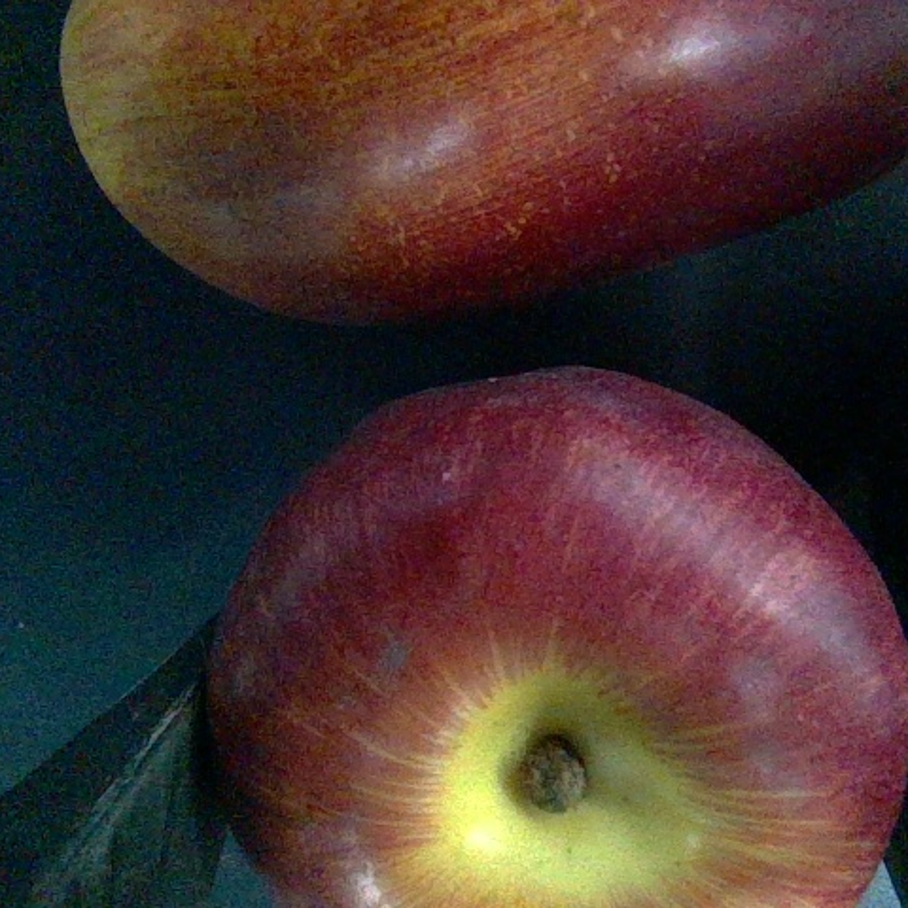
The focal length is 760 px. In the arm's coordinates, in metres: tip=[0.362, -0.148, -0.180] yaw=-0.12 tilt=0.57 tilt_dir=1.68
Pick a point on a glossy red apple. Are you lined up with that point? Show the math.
Glossy red apple: at (553, 651)
Going straight down, the gripper lands at: (540, 632)
Error right in the picture ≈ 0.002 m
Error up in the picture ≈ 0.005 m, after correcting for the viewing angle (in raw pixels, the point is below the landing spot)
Picture right, in the arm's axes = (cos(yaw), sin(yaw)) = (cos(-0.12), sin(-0.12)) = (0.993, -0.120)
Picture up, in the arm's axes = (-sin(yaw), cos(yaw)) = (0.120, 0.993)
Move = error right × picture right + error up × picture up = 0.002 × (0.993, -0.120) + 0.005 × (0.120, 0.993) = (0.003, 0.005) m
New position = tip + move = (0.362, -0.148) + (0.003, 0.005) = (0.365, -0.143) m
Distance to move = √(0.003² + 0.005²) = 0.006 m
Lined up (within 0.02 m)? 0.006 < 0.02, so yes
